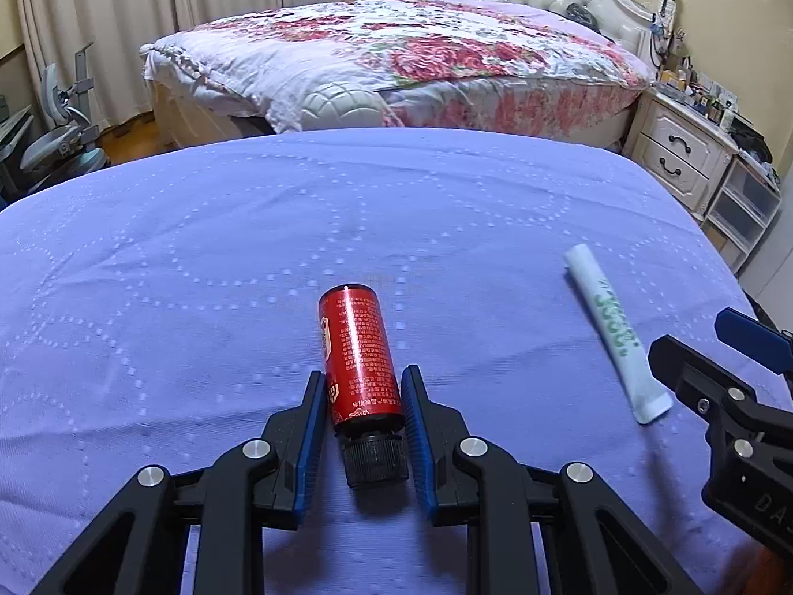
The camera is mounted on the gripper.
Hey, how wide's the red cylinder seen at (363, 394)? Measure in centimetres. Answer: Somewhere near 2.2cm.
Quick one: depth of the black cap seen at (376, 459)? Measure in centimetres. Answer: It's about 9.8cm away.
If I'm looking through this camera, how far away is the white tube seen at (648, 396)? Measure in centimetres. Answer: The camera is 11.7cm from the white tube seen at (648, 396).
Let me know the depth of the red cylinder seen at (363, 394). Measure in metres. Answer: Roughly 0.104m from the viewpoint.
